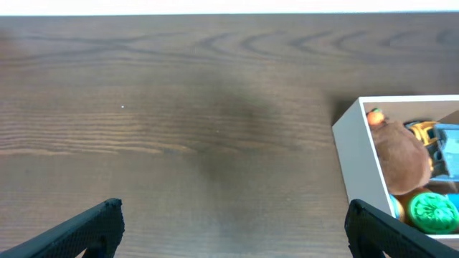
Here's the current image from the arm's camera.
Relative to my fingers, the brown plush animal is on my right.
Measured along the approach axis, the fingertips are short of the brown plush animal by 19.9 centimeters.
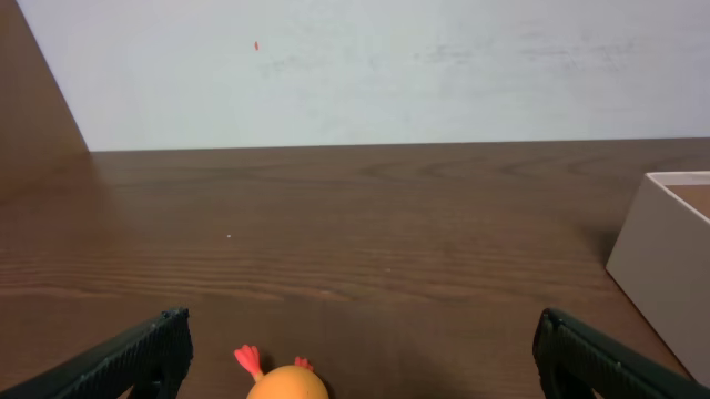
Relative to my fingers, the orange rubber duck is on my left.
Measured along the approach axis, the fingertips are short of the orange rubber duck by 7.4 centimeters.
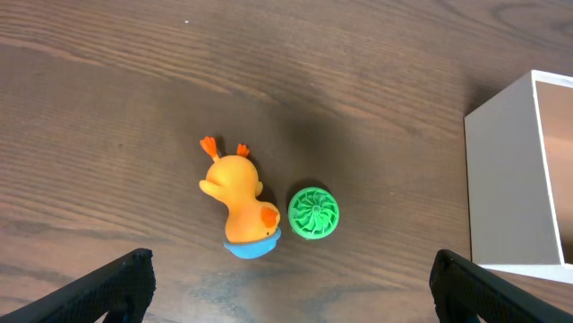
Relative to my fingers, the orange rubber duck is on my left.
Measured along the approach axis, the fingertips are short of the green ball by 17.0 centimeters.
